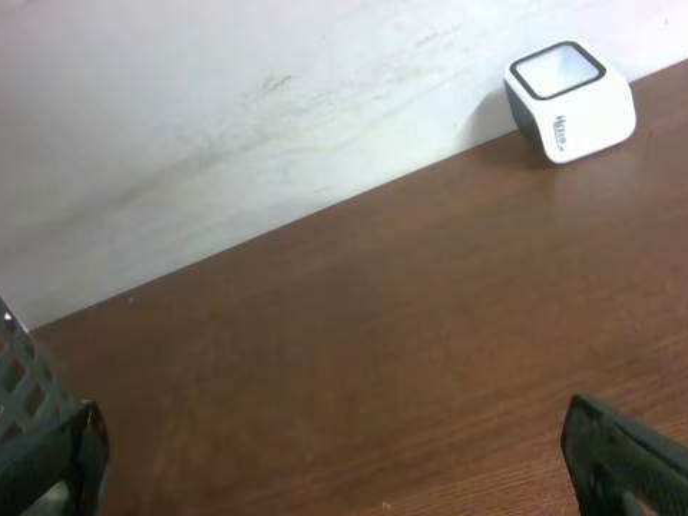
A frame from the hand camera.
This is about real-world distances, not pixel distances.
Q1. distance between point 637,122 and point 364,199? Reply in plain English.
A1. Around 32 centimeters, point to point.

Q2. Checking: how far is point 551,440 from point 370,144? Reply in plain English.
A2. About 44 centimeters, straight-line.

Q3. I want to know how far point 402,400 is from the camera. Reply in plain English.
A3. I'd say 32 centimeters.

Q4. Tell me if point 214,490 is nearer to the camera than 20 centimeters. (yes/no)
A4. No.

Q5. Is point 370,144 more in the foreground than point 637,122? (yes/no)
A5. No.

